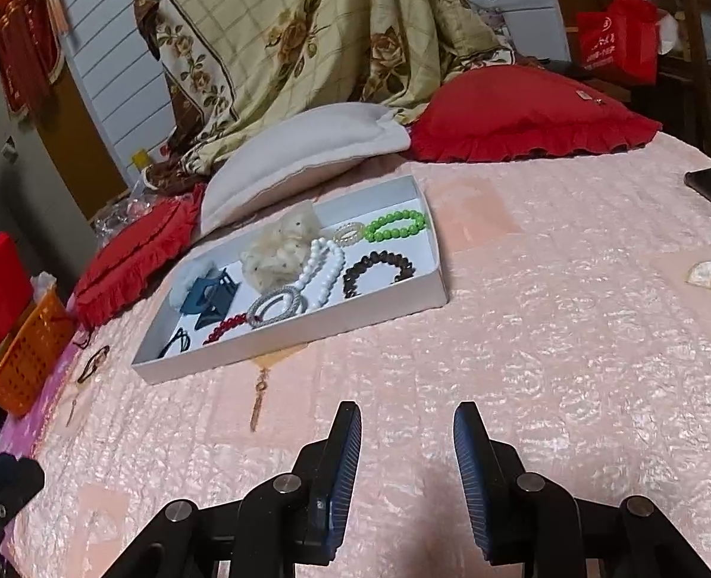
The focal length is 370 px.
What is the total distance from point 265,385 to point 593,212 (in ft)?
1.108

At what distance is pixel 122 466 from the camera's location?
275mm

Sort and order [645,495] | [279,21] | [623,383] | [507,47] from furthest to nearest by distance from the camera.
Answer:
[507,47]
[279,21]
[623,383]
[645,495]

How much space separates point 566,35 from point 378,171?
103.9cm

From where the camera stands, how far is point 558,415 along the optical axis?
172 mm

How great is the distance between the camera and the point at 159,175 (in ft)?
3.433

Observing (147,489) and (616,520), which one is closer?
(616,520)

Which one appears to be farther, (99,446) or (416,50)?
(416,50)

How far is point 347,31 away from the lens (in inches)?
31.77

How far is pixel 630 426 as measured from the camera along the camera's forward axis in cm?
14.5

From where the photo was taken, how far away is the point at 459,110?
0.500 metres

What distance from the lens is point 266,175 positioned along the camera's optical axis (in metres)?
0.555

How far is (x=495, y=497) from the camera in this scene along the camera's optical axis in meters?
0.068

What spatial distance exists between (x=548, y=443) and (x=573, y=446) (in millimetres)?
14

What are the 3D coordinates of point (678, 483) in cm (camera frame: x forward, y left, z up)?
(10.8, -15.7, -9.4)

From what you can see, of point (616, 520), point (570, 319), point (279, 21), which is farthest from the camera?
point (279, 21)

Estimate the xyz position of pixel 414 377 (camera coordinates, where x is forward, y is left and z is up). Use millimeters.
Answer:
(236, -39, -59)

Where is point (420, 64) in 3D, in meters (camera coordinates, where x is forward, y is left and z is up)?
(0.909, -0.167, 0.655)

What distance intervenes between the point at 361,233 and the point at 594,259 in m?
0.243

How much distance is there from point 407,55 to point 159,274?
0.870 metres

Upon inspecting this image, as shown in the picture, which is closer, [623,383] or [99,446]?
[623,383]

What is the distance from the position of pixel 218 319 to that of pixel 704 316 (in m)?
0.448

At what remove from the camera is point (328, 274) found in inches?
13.98
